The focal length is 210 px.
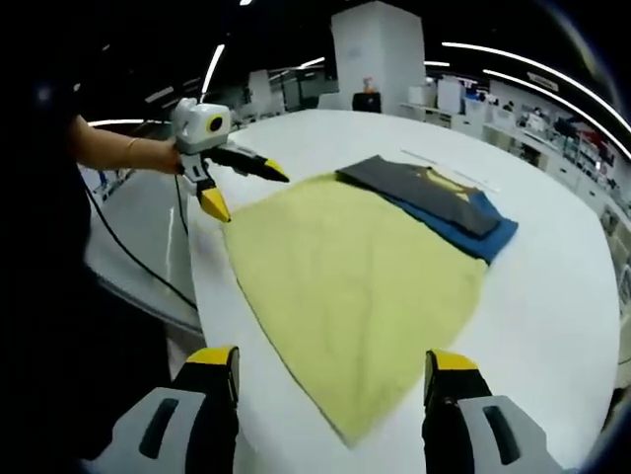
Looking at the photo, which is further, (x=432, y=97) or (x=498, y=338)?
(x=432, y=97)

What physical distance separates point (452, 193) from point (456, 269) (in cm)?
19.0

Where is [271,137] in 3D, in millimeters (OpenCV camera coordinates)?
(-246, -514, 803)

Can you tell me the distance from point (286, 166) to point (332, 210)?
255 millimetres

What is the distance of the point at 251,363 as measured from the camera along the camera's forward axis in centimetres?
16.1

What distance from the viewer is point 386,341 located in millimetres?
164

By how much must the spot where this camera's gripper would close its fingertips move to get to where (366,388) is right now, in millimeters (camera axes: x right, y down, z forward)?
(19, 49, 9)

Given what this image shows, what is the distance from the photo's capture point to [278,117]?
4.958 ft

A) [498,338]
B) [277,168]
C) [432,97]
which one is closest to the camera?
[498,338]

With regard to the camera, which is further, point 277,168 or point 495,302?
point 277,168

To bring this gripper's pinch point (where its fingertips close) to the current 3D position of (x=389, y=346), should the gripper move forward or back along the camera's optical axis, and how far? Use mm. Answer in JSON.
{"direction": "forward", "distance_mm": 32}

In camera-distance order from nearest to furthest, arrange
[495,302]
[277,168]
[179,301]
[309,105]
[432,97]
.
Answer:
[495,302]
[179,301]
[277,168]
[432,97]
[309,105]

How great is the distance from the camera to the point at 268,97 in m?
4.144

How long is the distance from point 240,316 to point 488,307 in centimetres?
26.3

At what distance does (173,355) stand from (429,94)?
116.04 inches

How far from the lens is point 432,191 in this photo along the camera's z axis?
0.330 metres

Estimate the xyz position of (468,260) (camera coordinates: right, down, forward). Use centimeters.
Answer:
(17.3, 0.8, 21.4)

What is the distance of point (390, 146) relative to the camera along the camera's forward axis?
547 mm

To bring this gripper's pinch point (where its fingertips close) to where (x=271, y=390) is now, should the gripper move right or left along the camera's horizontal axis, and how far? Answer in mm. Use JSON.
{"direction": "left", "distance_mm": 57}

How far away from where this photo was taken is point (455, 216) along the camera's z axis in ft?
0.880

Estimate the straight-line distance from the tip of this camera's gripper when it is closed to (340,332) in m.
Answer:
0.050

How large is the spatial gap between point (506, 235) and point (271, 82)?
5.919m

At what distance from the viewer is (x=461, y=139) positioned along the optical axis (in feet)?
2.179

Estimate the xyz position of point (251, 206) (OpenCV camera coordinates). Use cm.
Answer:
(-13.5, -8.4, 35.3)

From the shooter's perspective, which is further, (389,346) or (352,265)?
(352,265)

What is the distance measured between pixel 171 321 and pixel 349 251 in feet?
0.727

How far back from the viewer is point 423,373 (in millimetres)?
137
